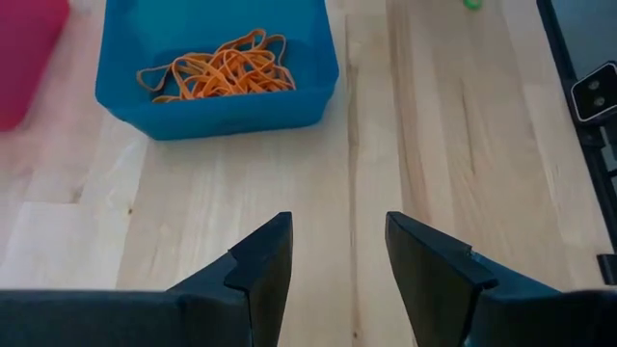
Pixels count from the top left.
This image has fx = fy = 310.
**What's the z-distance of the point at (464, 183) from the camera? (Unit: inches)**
11.3 inches

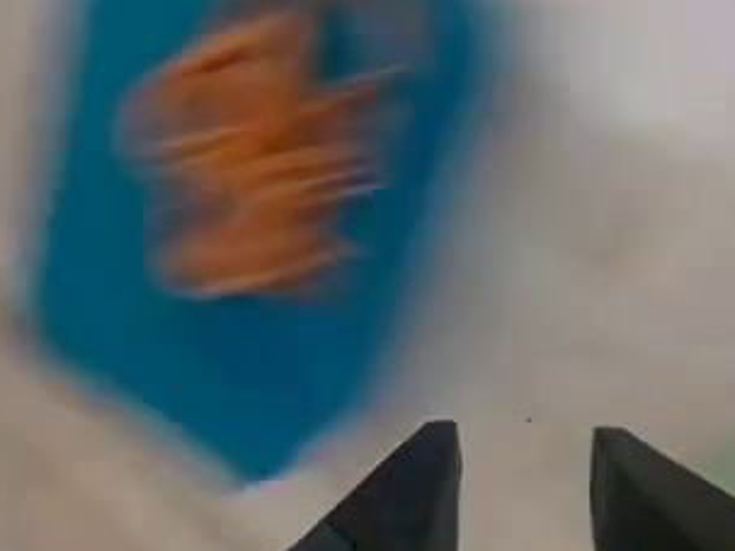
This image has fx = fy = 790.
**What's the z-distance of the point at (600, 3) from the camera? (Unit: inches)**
9.5 inches

